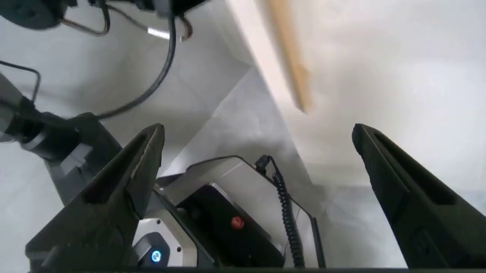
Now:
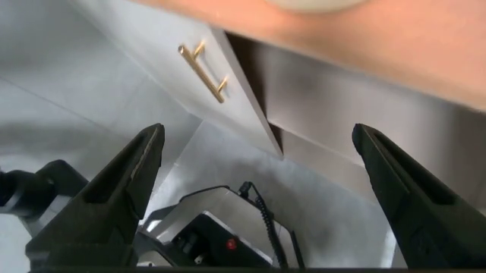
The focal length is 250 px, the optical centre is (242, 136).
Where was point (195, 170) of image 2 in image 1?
[225, 127]
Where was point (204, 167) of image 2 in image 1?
[235, 124]
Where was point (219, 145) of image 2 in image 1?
[253, 103]
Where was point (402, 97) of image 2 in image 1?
out of view
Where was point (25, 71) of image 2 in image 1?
out of view
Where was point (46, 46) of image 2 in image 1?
out of view
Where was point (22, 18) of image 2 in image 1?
out of view
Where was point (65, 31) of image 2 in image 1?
out of view
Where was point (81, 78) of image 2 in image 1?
out of view
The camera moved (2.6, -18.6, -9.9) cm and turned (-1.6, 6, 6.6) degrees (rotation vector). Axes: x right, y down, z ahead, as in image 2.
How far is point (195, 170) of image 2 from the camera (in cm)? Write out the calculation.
Match in image 1: (225, 127)
Lens distortion: small
Without the rotation = (225, 127) rotated by (1.6, -6, -6.6) degrees = (197, 123)
Parallax in y = 123 - 170 = -47 px
Pixels from centre = 123 - 136 = -13 px
Depth = (focal length * move down - pixels from centre * move ahead) / parallax = (250 * (-18.6) - (-13) * (-9.9)) / (-47) = (-4650 - 128.7) / (-47) = -4778.7 / (-47) = 101.7 cm
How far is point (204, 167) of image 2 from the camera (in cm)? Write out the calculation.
Match in image 1: (235, 124)
Lens distortion: small
Without the rotation = (235, 124) rotated by (1.6, -6, -6.6) degrees = (207, 119)
Parallax in y = 119 - 167 = -48 px
Pixels from centre = 119 - 136 = -17 px
Depth = (focal length * move down - pixels from centre * move ahead) / parallax = (250 * (-18.6) - (-17) * (-9.9)) / (-48) = (-4650 - 168.3) / (-48) = -4818.3 / (-48) = 100.4 cm
